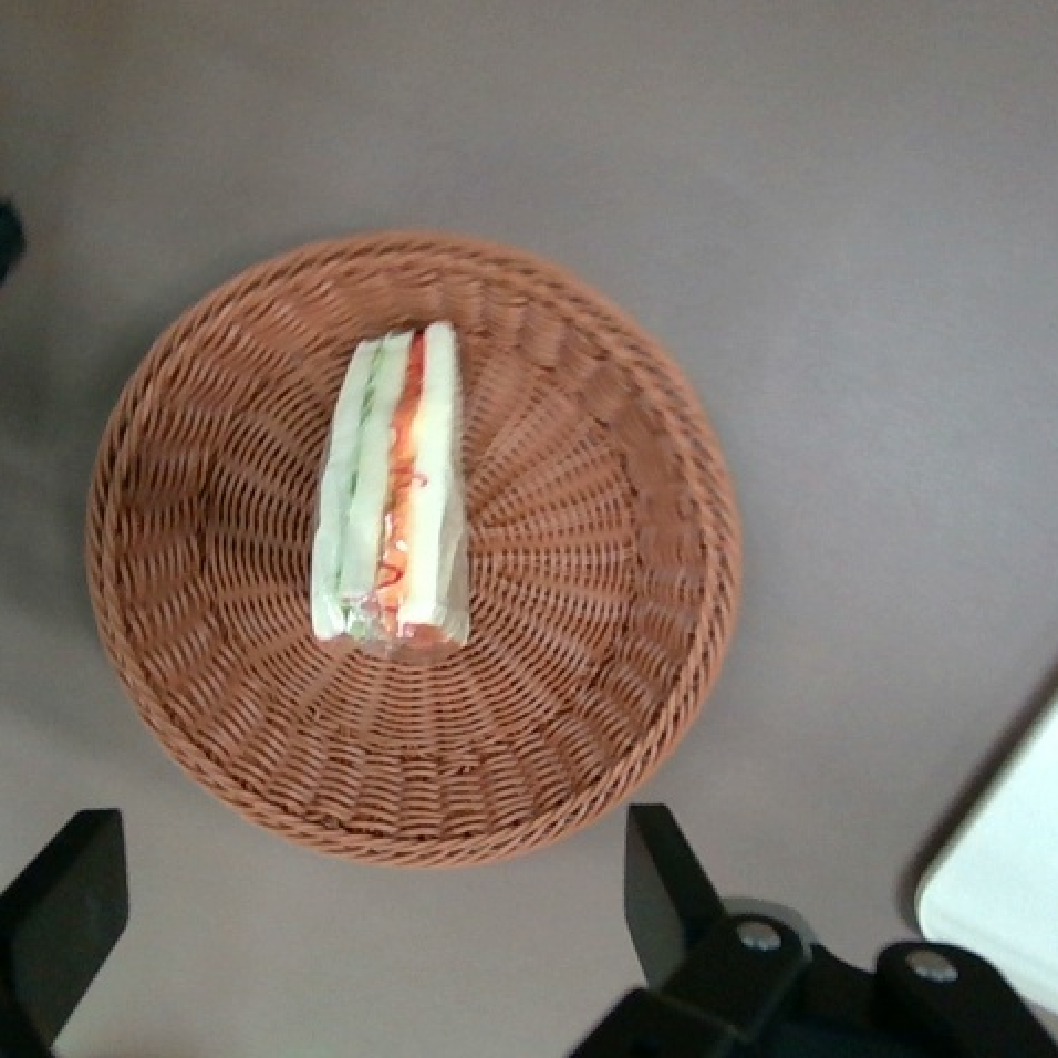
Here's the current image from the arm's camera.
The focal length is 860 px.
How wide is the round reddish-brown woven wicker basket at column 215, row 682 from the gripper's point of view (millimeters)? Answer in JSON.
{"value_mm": 291}

